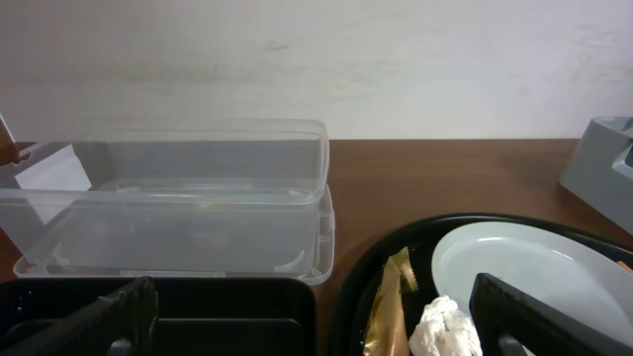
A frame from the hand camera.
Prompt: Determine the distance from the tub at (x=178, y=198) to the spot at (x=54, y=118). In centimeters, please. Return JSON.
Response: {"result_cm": 52.7}

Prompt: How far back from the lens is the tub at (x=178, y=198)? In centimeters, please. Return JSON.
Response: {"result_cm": 26.2}

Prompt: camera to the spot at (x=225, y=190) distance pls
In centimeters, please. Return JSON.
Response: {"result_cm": 46.1}

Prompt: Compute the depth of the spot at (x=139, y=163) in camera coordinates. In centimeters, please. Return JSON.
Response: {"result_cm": 45.9}

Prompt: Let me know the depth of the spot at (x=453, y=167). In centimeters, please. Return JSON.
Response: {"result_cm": 53.9}

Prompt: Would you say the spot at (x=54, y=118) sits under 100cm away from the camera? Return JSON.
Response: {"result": true}

